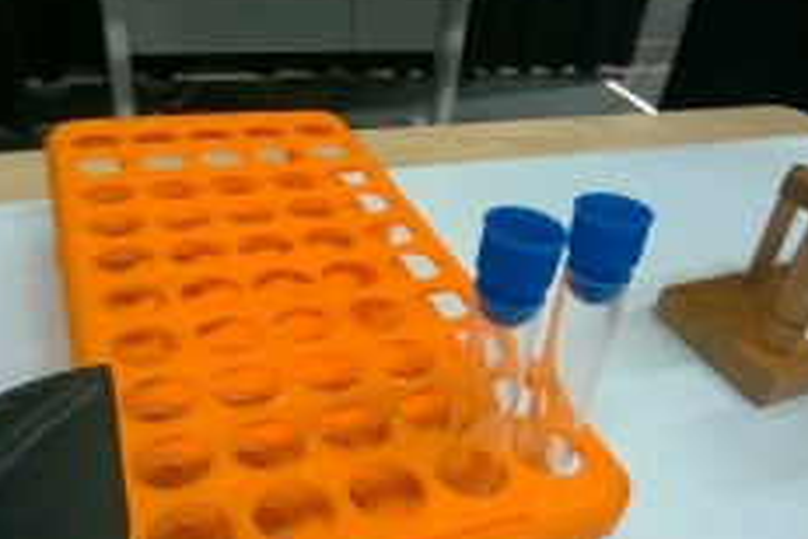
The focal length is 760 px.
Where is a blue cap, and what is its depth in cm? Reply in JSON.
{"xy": [519, 253], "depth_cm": 13.9}
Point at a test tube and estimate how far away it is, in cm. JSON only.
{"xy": [613, 218], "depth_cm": 15.3}
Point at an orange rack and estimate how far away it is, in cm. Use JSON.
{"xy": [267, 288], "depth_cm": 24.3}
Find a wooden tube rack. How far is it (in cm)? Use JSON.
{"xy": [736, 313], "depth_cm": 32.3}
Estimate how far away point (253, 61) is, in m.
2.105
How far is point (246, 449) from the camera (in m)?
0.187
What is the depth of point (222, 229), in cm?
25.9
